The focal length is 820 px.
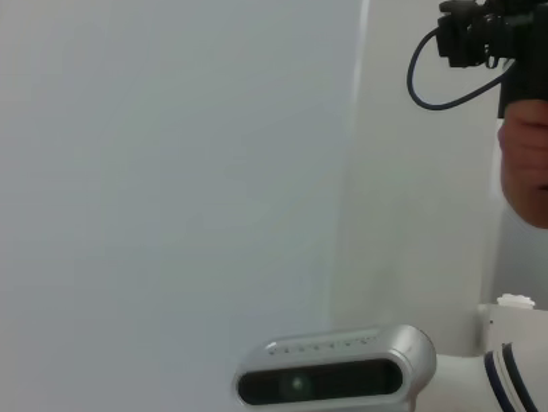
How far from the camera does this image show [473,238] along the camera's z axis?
1.767m

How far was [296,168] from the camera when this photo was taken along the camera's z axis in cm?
77.4

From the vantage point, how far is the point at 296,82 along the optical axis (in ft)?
2.575

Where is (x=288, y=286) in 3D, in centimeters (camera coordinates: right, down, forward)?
(1.4, 7.5, 76.0)

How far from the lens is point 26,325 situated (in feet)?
2.521

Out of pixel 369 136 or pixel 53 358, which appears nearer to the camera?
pixel 53 358

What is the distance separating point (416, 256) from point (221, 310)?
41.41 inches

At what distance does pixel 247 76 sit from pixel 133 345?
27.8 cm

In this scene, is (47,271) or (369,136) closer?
(47,271)

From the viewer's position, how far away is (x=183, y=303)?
2.500ft

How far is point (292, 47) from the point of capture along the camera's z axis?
0.789 metres

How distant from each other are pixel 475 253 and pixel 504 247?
490 millimetres

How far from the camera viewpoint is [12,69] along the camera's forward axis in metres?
0.808

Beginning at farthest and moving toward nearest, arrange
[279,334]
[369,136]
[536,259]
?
[536,259]
[369,136]
[279,334]

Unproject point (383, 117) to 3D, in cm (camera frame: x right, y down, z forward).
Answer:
(23.2, -18.9, 176.6)

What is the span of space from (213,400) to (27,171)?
284 millimetres

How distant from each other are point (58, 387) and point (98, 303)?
0.085m

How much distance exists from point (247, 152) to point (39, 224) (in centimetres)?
21.1

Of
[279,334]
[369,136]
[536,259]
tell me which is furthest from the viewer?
[536,259]

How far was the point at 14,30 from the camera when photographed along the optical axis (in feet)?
2.669

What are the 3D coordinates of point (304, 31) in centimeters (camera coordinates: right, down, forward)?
(2.9, -16.7, 79.0)

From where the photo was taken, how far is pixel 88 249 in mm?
775
